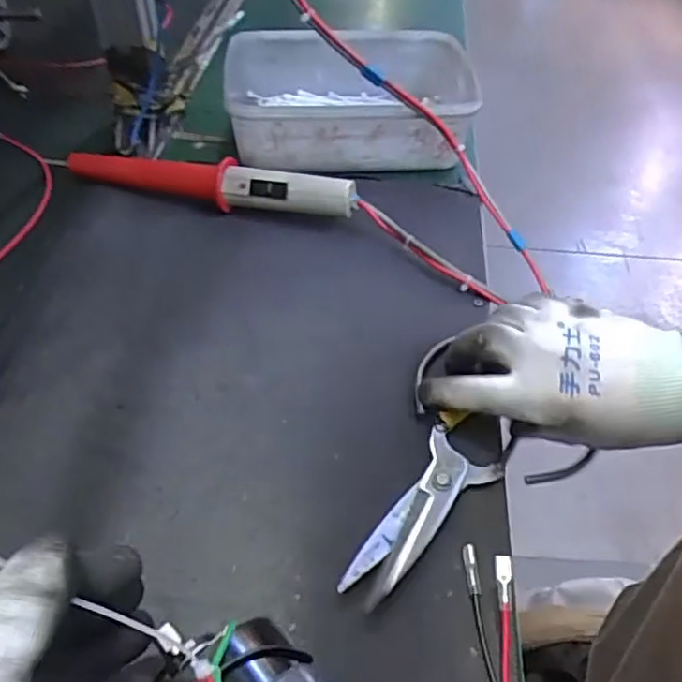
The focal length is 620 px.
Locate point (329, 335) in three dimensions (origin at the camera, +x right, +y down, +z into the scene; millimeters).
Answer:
(-8, -4, 447)

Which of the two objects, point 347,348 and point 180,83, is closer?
point 347,348

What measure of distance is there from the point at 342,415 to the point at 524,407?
113 mm

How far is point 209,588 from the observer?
0.320 metres

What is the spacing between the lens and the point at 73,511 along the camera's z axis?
0.343m

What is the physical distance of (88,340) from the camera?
0.435 meters

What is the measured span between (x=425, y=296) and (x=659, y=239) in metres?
1.552

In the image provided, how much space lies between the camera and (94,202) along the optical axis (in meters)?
0.529

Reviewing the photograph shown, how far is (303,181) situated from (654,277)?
136.0 centimetres

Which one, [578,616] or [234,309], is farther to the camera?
[234,309]

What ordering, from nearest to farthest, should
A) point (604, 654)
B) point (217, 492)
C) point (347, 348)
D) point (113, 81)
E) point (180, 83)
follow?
point (604, 654)
point (217, 492)
point (347, 348)
point (113, 81)
point (180, 83)

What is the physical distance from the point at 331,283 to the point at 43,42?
53.2 cm

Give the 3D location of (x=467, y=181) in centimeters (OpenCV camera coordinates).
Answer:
(11.4, -14.3, 55.7)

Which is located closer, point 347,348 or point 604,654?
point 604,654

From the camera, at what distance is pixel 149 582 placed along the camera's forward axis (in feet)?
1.046

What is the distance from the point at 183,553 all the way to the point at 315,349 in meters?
0.163

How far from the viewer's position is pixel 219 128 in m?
0.666

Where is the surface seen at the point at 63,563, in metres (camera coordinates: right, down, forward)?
(-0.092, 0.074, 0.207)

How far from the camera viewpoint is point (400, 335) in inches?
17.70

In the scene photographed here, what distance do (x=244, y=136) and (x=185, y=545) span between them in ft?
1.159

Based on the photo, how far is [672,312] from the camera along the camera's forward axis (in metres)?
1.513

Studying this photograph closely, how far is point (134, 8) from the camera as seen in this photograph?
522 millimetres

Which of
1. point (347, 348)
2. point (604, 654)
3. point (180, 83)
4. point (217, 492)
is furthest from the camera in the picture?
point (180, 83)
